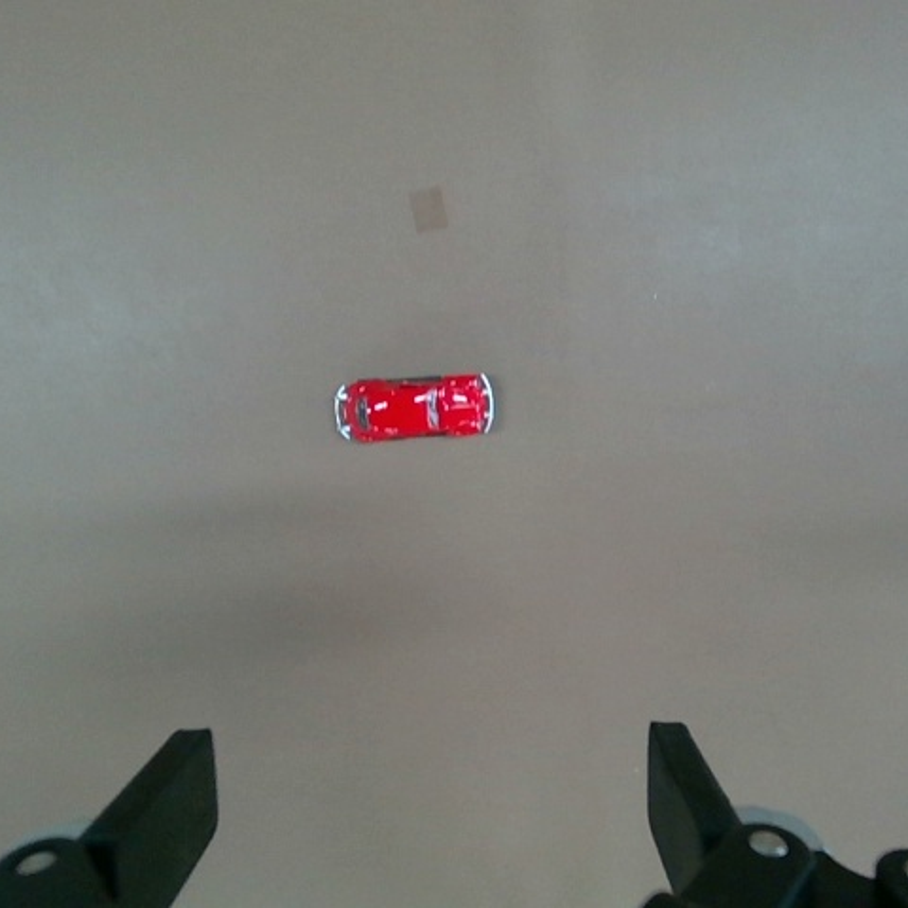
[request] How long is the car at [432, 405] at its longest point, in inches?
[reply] 4.7 in.
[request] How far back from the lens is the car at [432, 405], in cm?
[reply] 53.3 cm.
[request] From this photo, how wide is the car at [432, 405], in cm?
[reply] 4.2 cm.
